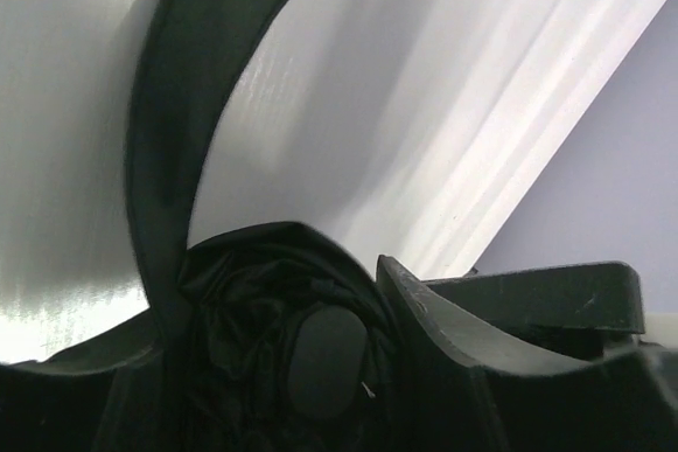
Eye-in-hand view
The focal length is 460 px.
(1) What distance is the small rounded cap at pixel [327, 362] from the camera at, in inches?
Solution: Roughly 3.5 in.
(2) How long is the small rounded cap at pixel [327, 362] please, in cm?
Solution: Roughly 2.1 cm at its longest.
